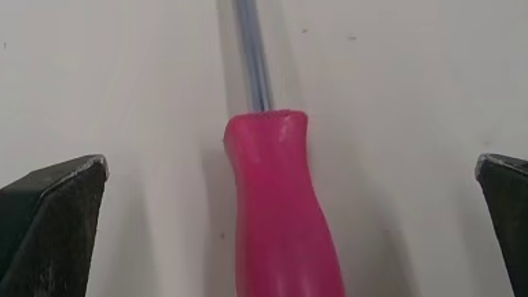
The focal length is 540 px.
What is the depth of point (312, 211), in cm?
10.6
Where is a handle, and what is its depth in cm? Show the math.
Position in the image: (286, 257)
Opposite edges: (237, 290), (341, 277)
Span in pixels = sqrt((341 - 237)**2 + (290 - 277)**2) = 105 px
Physical span ~ 2.0 cm
Distance = focal length * physical span / span in pixels = 540 * 2.0 / 105 = 10.3 cm
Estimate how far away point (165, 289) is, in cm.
11.8
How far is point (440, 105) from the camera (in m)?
0.14
